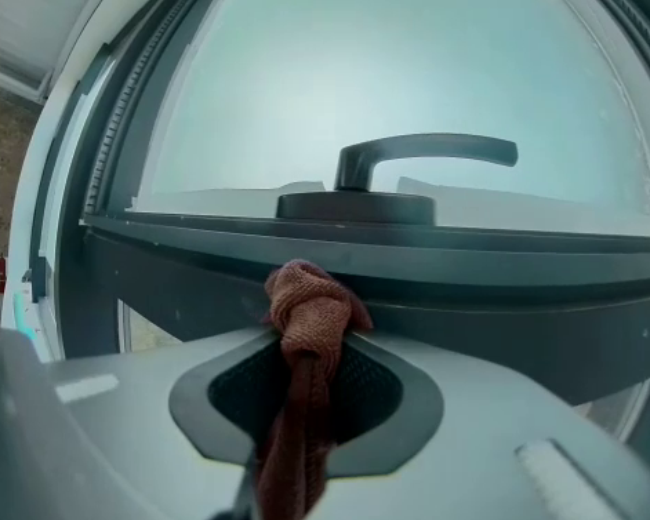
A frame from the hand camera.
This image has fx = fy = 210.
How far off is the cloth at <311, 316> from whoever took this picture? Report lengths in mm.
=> 90 millimeters
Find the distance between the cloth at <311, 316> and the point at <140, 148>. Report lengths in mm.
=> 423 millimeters
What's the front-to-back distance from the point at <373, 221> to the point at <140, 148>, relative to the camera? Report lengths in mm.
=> 129 millimeters
